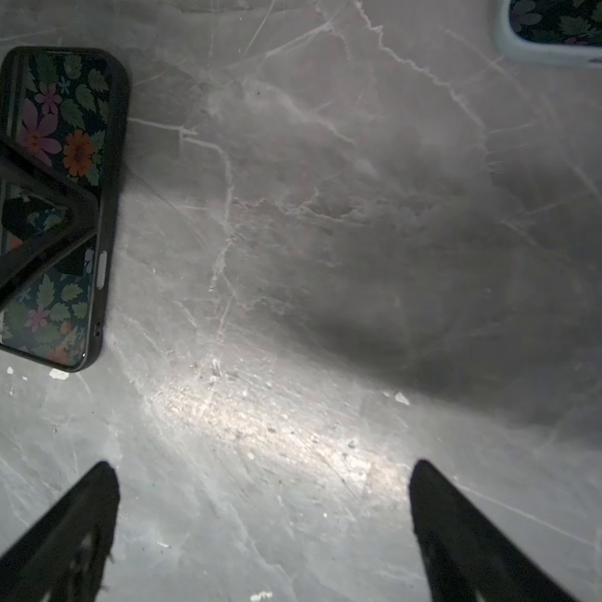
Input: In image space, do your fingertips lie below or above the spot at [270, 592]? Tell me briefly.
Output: The fingertips appear above the spot at [270, 592] in the 2D image.
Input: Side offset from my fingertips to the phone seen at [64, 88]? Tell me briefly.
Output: Around 9.5 centimetres left.
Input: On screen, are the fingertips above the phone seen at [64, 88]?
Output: No.
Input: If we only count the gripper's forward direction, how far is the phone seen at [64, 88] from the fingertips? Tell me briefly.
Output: Estimated 13.6 centimetres.
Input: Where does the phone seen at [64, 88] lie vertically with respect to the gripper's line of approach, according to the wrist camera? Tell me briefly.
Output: A correction of 8.9 centimetres up.
